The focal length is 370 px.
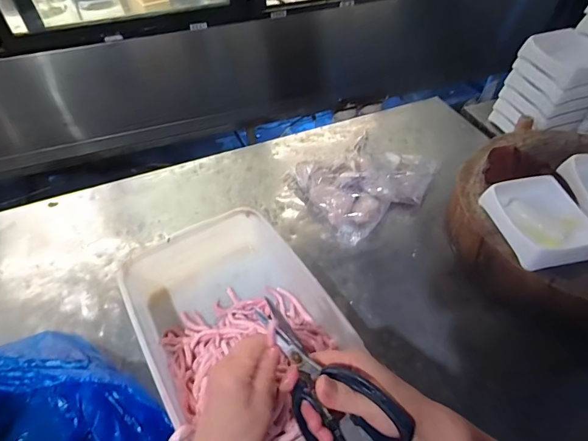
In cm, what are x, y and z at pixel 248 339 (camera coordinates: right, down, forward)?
(-4.5, 11.7, 36.8)

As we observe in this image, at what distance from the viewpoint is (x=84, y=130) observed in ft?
6.56

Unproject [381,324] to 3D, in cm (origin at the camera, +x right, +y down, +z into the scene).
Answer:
(14.9, 17.7, 64.2)

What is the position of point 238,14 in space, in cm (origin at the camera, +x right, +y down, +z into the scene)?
(-16.0, -59.3, 107.5)

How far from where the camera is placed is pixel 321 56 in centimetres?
157.4

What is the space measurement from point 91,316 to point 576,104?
1.10m

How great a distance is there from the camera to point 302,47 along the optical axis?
61.95 inches

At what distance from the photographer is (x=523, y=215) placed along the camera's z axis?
0.62m

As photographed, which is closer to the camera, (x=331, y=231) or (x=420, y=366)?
(x=420, y=366)

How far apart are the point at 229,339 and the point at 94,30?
91.0 centimetres

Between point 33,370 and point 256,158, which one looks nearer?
point 33,370

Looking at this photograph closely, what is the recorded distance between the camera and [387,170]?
2.627ft

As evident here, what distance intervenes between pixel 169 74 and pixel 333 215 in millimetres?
1355

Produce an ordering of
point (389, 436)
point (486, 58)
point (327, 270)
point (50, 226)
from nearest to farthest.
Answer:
point (389, 436) → point (327, 270) → point (50, 226) → point (486, 58)

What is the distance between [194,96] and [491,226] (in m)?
1.54

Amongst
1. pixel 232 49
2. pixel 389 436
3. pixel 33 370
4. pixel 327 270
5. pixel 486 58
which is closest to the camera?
pixel 389 436

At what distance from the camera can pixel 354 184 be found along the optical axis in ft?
2.40

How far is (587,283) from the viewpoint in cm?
56.6

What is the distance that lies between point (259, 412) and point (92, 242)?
0.59 metres

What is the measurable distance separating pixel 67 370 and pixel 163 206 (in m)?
0.39

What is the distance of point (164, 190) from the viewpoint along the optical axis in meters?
0.85

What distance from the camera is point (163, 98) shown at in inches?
70.74

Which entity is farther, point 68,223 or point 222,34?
point 222,34
